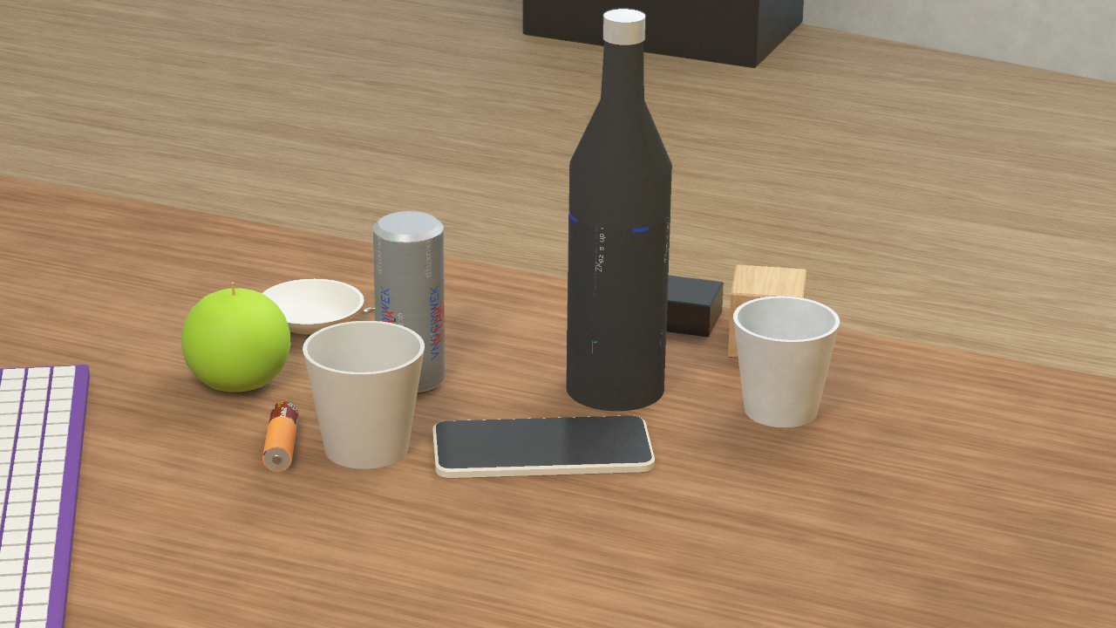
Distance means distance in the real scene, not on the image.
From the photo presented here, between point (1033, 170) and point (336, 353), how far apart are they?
2669 millimetres

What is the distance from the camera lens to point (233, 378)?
1778mm

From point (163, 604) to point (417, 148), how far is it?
2.75 metres

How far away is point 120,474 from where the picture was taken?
1695 millimetres

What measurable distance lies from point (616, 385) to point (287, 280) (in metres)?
0.36

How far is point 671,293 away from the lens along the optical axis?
6.290ft

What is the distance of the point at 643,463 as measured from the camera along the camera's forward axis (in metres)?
1.70

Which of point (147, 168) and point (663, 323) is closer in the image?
point (663, 323)

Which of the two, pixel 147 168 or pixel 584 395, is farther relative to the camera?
pixel 147 168

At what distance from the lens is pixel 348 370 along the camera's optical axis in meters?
1.74

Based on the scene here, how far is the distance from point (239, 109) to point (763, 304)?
2757 mm

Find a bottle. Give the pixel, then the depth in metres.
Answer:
(619, 236), 1.730 metres

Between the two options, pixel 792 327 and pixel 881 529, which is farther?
pixel 792 327

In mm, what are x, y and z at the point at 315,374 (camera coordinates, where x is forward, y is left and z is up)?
(1678, 173, -43)

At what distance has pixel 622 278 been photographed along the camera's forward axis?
1744 millimetres

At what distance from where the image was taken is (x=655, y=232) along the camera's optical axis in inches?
68.46

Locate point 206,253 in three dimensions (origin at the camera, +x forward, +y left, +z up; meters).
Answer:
(2.048, 0.305, 0.053)

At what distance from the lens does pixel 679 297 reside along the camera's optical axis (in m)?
1.91

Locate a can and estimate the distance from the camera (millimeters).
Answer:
(412, 284), 1767 millimeters
